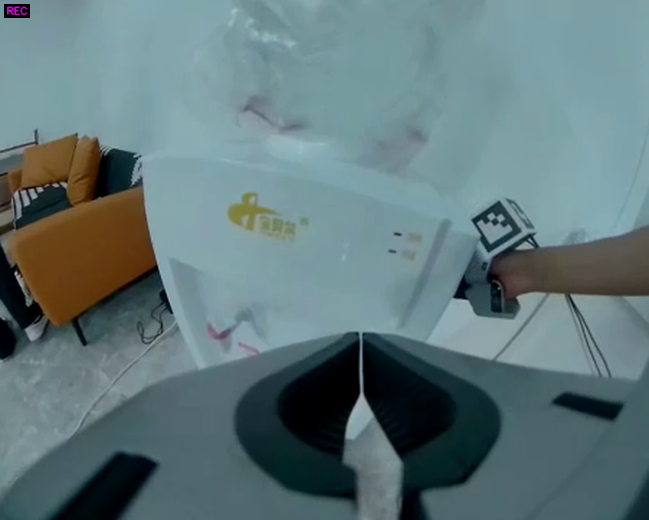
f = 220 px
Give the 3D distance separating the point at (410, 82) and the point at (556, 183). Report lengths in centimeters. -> The 3D distance between the point at (410, 82) and the point at (556, 183) comes to 46.9 centimetres.
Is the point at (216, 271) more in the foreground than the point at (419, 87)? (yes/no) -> yes
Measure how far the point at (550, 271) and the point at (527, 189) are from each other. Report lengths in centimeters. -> The distance from the point at (550, 271) to the point at (527, 189) is 35.5 centimetres.
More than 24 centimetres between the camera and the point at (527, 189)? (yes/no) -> yes
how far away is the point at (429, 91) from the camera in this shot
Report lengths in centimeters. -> Seen from the camera, the point at (429, 91) lies at a depth of 38.1 centimetres.
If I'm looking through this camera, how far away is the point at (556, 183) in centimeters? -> The estimated depth of the point at (556, 183) from the camera is 34.6 centimetres.
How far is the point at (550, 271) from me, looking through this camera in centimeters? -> The distance from the camera to the point at (550, 271) is 19.4 centimetres.
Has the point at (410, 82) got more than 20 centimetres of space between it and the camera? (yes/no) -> yes
